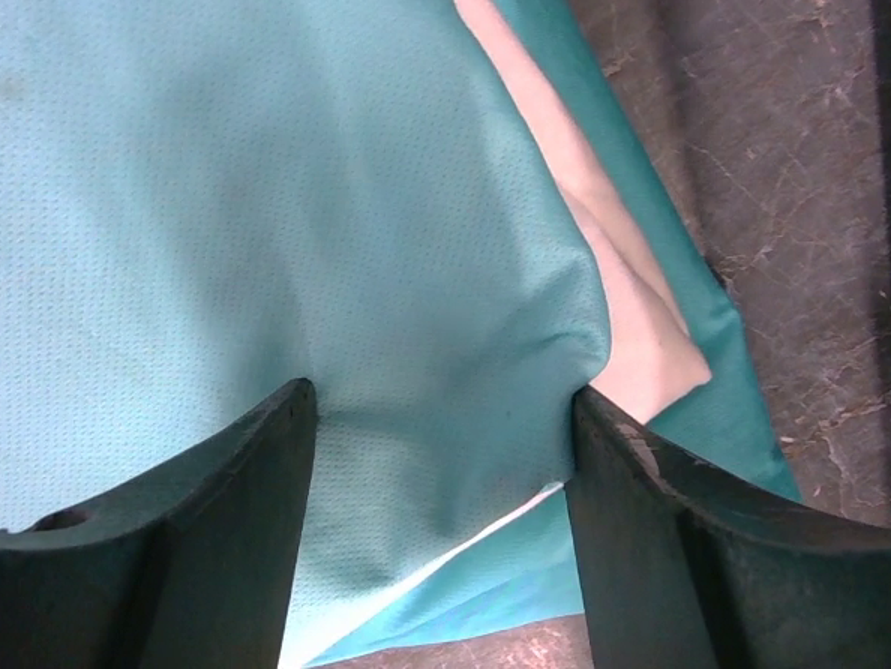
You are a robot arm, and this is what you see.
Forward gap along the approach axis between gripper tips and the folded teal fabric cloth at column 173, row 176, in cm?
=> Approximately 3.0 centimetres.
